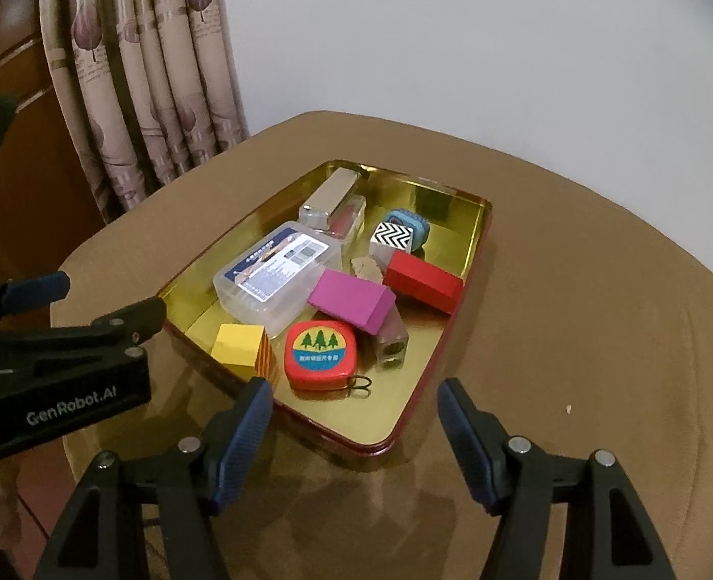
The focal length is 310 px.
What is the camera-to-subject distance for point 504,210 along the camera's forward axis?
0.361m

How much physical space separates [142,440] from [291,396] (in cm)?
13.6

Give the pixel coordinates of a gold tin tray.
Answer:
[465, 256]

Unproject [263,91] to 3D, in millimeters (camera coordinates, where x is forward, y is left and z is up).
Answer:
(705, 252, 545)

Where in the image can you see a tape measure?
(321, 356)

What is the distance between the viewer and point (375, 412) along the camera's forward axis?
0.677 ft

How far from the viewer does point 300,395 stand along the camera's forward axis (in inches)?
8.51

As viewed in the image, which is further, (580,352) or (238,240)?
(238,240)

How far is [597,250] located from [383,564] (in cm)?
40.5

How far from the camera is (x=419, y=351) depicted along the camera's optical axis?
0.236 m

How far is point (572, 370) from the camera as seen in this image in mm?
214

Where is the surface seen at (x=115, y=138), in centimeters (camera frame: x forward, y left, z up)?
(56.4, 63.0, 40.1)

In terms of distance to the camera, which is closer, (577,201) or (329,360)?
(329,360)

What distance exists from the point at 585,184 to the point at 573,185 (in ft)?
0.081

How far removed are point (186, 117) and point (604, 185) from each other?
100.7 centimetres

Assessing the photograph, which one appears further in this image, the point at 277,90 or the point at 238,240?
the point at 277,90

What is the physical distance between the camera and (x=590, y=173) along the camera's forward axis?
386 millimetres

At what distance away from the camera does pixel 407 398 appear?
21.2 centimetres

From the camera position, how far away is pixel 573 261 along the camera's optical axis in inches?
11.78
